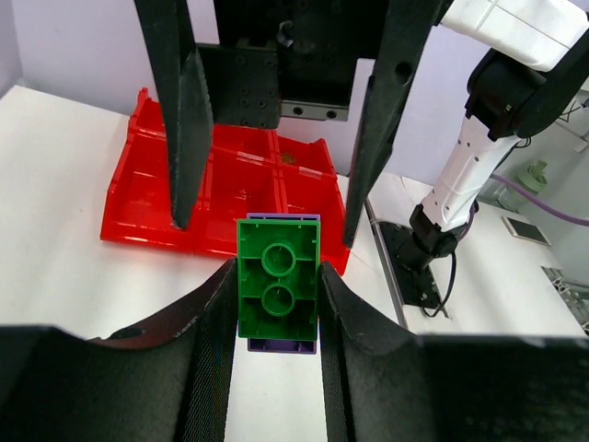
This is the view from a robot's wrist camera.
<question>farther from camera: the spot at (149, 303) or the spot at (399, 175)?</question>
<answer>the spot at (399, 175)</answer>
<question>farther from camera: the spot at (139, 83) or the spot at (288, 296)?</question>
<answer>the spot at (139, 83)</answer>
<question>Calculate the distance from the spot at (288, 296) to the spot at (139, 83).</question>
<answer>68.9 centimetres</answer>
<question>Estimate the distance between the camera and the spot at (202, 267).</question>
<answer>52.6 centimetres</answer>
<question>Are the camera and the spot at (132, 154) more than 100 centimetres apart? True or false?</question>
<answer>false</answer>
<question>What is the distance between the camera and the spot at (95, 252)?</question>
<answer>47.6 centimetres</answer>
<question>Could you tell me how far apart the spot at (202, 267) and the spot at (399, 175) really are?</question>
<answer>59.4 centimetres</answer>
